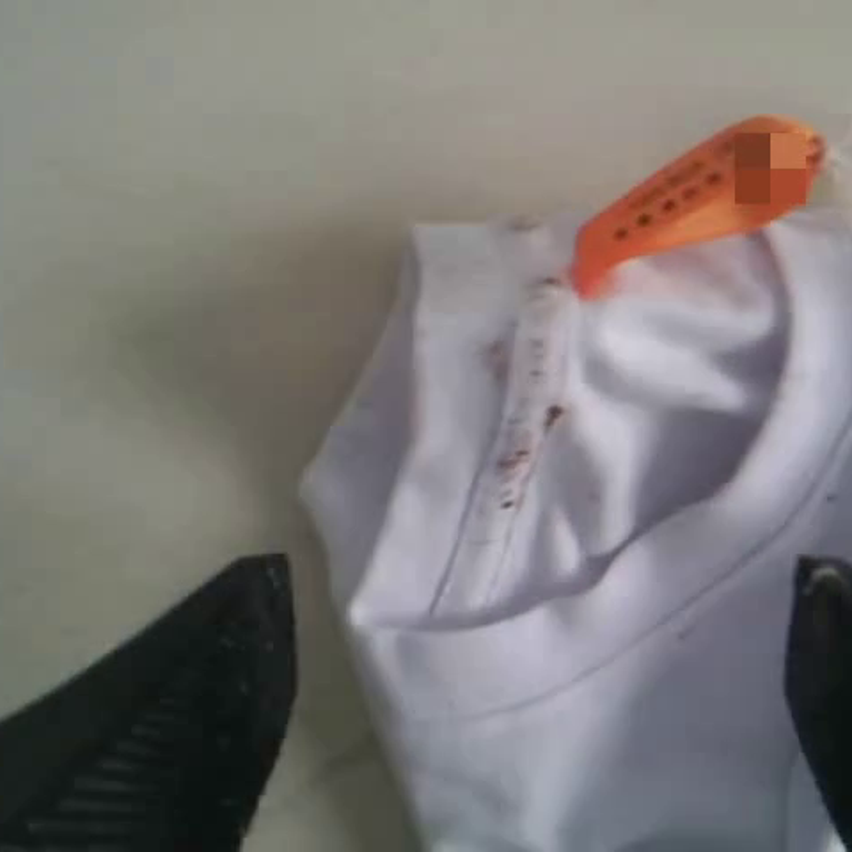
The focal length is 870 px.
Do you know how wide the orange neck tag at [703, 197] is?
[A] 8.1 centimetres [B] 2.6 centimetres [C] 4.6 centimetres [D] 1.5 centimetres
[D] 1.5 centimetres
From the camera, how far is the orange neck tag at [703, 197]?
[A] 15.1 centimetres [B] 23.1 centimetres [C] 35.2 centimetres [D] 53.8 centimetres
[A] 15.1 centimetres
